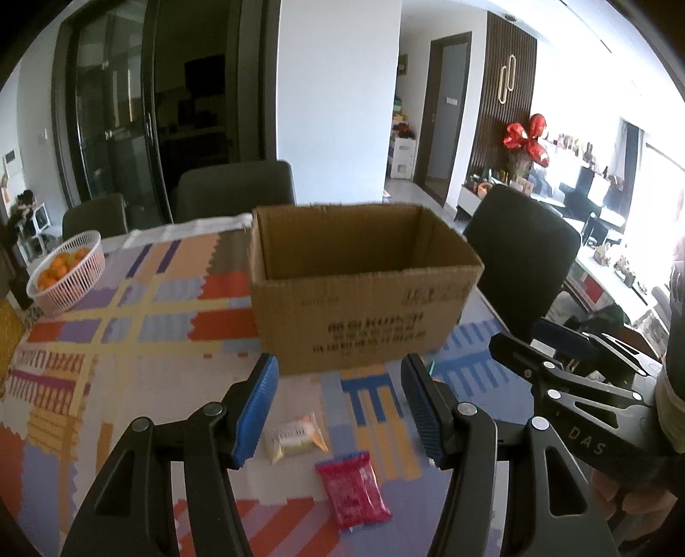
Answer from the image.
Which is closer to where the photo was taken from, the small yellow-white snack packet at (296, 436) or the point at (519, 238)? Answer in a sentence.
Measured from the camera, the closer of the small yellow-white snack packet at (296, 436) and the point at (519, 238) is the small yellow-white snack packet at (296, 436).

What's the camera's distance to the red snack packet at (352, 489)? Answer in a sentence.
In this image, the depth of the red snack packet at (352, 489) is roughly 19.5 cm.

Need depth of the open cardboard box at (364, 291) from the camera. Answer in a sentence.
The distance from the camera to the open cardboard box at (364, 291) is 22.7 cm.

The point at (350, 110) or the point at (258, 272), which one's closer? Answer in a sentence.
Looking at the point at (258, 272) and the point at (350, 110), the camera sits closer to the point at (258, 272).

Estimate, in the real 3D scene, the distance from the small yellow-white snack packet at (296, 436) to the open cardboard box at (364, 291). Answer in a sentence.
Between the small yellow-white snack packet at (296, 436) and the open cardboard box at (364, 291), the distance is 15.2 cm.

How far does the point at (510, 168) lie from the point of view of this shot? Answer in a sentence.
Looking through the camera, the point at (510, 168) is about 203.4 cm away.

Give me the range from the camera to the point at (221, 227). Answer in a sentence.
The estimated depth of the point at (221, 227) from the camera is 58.6 cm.

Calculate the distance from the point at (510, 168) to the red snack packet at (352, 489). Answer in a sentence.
Taking depth into account, the point at (510, 168) and the red snack packet at (352, 489) are 288.9 cm apart.

